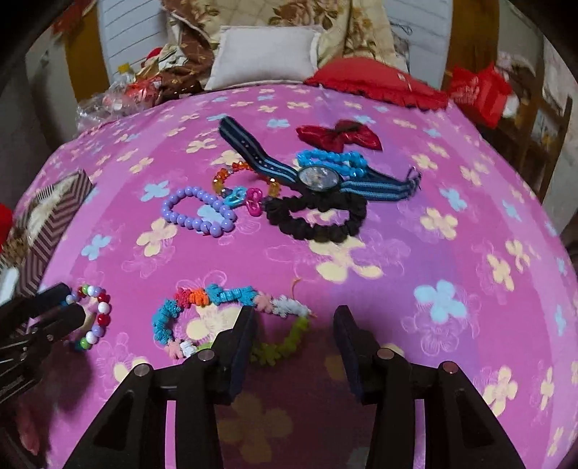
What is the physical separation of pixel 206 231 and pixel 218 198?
0.035 metres

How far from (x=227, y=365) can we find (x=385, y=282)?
0.111 metres

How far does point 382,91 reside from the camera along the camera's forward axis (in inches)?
16.68

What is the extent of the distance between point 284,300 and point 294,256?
3.4cm

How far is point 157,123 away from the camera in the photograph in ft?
1.273

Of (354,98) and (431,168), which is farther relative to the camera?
(354,98)

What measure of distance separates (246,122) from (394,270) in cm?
30.0

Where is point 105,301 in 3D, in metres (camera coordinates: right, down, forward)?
(-0.146, 0.049, 0.126)

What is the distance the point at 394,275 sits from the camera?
0.139 metres

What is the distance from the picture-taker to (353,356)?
73 millimetres

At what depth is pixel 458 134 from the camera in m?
0.343

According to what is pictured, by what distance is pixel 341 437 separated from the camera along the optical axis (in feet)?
0.250

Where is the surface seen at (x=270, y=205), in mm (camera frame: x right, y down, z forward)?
(-14, -22, 169)

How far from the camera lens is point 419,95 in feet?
1.337

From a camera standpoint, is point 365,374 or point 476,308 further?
point 476,308

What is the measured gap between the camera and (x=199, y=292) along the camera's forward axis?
0.431ft

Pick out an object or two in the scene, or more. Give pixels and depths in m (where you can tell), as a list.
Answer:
- purple bead bracelet (199, 211)
- black scrunchie (314, 216): 0.175 m
- blue-strapped watch (320, 179): 0.191 m

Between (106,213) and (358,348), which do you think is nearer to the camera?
(358,348)
